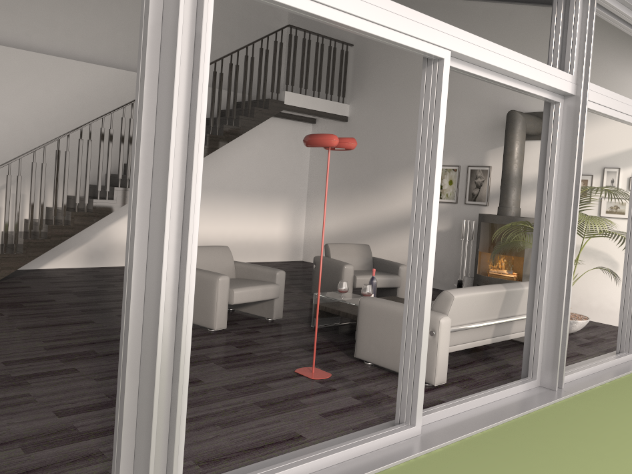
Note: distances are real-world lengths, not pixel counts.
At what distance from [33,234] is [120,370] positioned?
6.34 metres

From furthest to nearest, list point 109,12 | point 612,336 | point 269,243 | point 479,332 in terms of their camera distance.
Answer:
point 269,243 → point 109,12 → point 612,336 → point 479,332

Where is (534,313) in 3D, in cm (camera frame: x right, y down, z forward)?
(166, 58, 451)

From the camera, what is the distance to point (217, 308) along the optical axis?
548 cm

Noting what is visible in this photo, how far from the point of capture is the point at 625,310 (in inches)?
220

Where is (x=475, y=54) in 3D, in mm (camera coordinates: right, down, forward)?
(940, -1076, 3434)

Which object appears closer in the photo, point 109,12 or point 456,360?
point 456,360

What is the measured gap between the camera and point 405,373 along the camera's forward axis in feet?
11.4

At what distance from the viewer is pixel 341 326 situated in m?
6.16

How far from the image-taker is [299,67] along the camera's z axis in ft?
38.6

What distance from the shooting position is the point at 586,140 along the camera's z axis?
24.6 feet

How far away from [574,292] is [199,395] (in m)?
5.56

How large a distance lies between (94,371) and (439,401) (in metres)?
2.41

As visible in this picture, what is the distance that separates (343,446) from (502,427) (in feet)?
3.90

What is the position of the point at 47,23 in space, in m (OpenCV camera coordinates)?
(-4.14, -3.29, 9.02)

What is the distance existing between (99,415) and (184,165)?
1911 mm

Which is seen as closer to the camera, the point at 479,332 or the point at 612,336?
the point at 479,332

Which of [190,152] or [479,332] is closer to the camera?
[190,152]

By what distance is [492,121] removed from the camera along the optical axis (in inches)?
335

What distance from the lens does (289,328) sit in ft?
19.5

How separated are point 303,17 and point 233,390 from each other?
9385 millimetres

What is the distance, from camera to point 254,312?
20.6 ft

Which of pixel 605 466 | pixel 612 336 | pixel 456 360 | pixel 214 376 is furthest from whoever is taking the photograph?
pixel 612 336
